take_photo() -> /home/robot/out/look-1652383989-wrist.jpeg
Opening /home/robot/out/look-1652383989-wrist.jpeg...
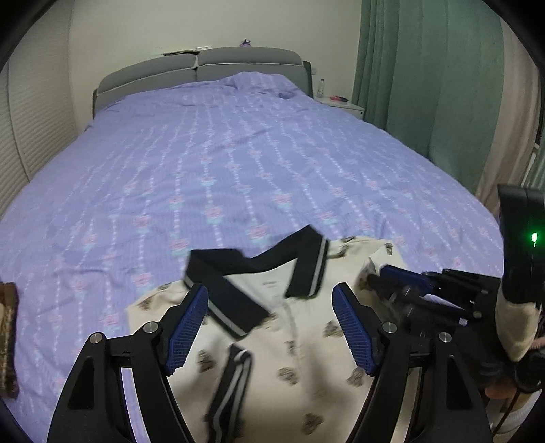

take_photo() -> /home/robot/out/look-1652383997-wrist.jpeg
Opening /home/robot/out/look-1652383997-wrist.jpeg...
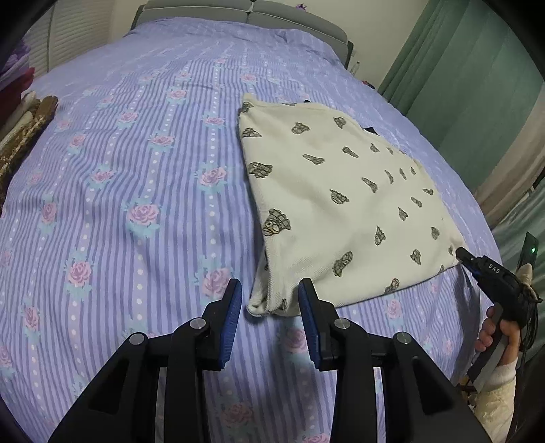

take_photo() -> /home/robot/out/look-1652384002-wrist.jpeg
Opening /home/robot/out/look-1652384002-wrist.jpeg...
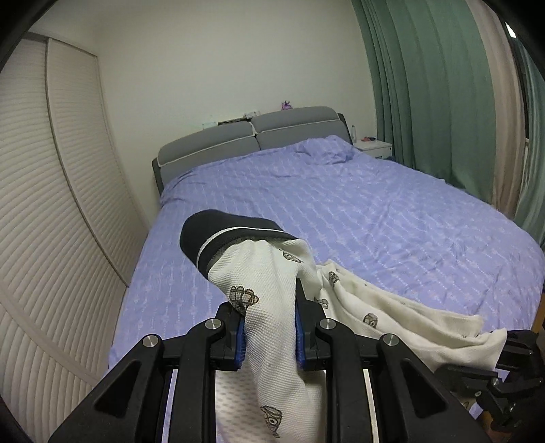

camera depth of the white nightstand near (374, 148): 199.7 centimeters
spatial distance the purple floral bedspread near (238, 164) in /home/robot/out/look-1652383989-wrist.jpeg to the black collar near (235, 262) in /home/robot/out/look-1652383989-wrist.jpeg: 22.9 centimeters
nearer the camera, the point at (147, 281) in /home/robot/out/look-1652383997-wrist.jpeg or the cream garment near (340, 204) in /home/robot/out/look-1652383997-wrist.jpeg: the point at (147, 281) in /home/robot/out/look-1652383997-wrist.jpeg
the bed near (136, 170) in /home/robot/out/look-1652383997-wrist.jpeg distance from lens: 14.1 centimeters
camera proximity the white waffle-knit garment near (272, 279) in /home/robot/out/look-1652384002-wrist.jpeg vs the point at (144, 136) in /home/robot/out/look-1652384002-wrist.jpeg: the white waffle-knit garment near (272, 279) in /home/robot/out/look-1652384002-wrist.jpeg
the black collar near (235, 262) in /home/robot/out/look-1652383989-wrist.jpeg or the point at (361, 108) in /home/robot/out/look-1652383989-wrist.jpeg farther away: the point at (361, 108) in /home/robot/out/look-1652383989-wrist.jpeg
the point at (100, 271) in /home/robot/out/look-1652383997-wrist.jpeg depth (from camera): 10.3 centimeters
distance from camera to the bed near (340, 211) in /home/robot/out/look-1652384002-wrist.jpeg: 81.5 centimeters
